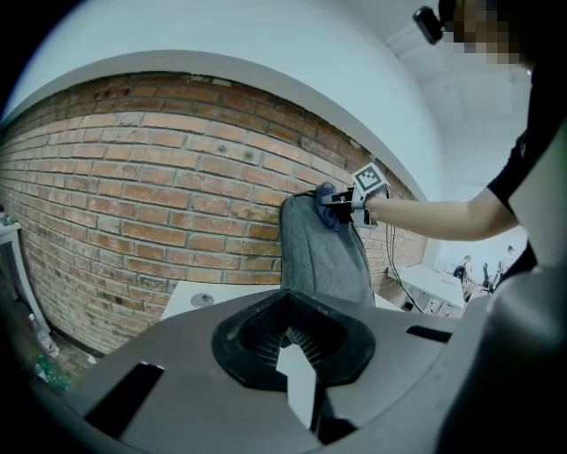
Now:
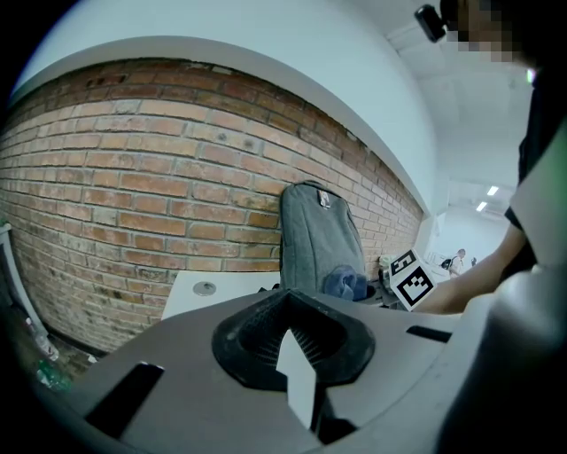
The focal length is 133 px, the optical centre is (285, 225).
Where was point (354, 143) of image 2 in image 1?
[358, 150]
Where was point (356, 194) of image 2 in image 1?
hidden
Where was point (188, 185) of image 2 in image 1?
[188, 197]
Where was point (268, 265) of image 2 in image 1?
[270, 278]
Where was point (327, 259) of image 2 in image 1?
[328, 275]
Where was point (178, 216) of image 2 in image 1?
[178, 227]
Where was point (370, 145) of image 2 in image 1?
[375, 153]
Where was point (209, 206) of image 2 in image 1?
[209, 217]
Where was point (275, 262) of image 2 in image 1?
[277, 275]
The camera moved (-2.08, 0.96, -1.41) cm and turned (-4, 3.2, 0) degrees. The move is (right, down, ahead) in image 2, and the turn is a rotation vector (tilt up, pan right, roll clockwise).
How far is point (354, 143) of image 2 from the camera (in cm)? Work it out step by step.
Same point in image 1: (358, 150)
Lens distortion: too large to triangulate
Depth ≈ 57.2 cm
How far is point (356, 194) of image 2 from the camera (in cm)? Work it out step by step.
Same point in image 1: hidden, so can't triangulate
Depth ≈ 65.3 cm
